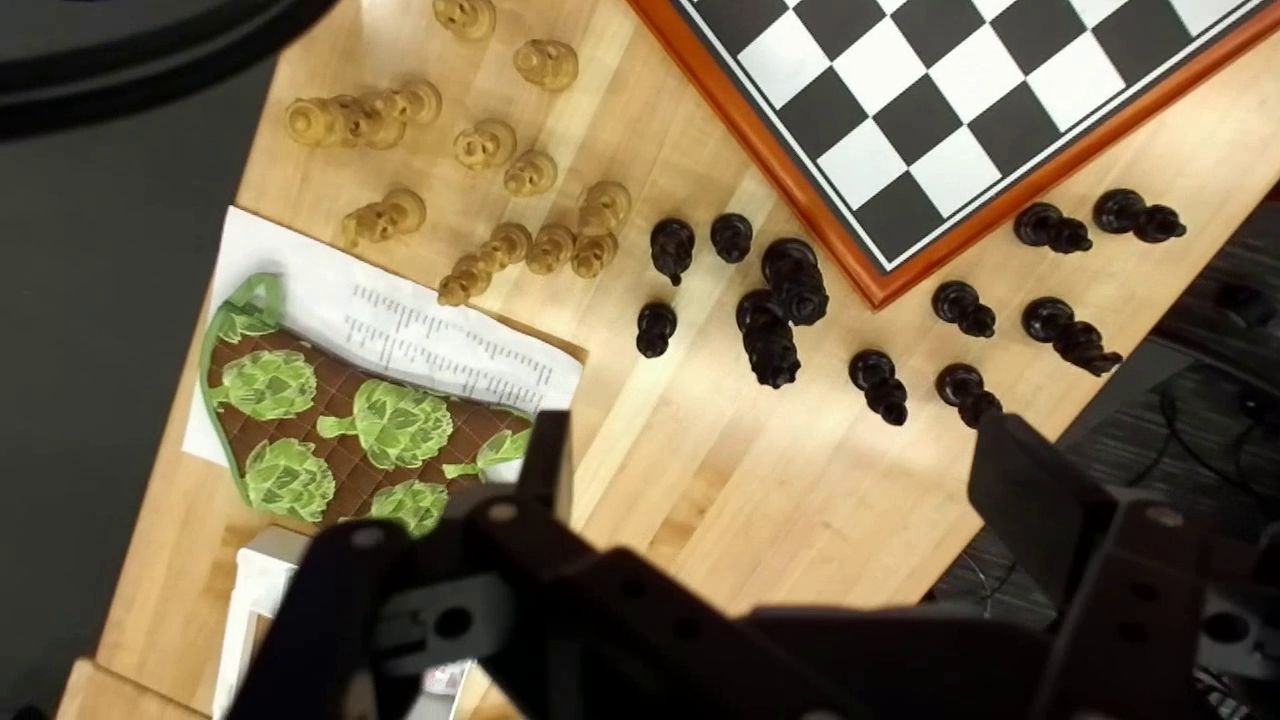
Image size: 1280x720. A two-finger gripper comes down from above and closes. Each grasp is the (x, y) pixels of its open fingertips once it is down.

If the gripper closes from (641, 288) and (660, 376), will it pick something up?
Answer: Yes

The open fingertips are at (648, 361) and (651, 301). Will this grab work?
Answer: Yes

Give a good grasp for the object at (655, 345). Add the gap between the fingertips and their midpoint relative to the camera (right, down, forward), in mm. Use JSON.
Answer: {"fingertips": [[624, 324], [684, 339]], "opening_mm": 42, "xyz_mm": [9, -19, 490]}

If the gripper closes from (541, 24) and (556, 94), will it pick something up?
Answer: Yes

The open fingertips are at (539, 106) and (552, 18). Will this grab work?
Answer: Yes

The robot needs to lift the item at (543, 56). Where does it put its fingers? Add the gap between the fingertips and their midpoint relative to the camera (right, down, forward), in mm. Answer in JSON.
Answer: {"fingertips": [[499, 67], [587, 65]], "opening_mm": 52, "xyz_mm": [-57, -170, 425]}

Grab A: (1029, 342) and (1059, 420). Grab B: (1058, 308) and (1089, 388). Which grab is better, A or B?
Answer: B

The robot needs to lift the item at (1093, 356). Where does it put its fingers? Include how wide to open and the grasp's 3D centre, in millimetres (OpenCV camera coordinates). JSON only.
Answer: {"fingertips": [[1073, 313], [1095, 376]], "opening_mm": 44, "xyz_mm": [265, -9, 438]}

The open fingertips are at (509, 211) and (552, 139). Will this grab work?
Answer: Yes

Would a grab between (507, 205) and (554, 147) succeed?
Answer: Yes

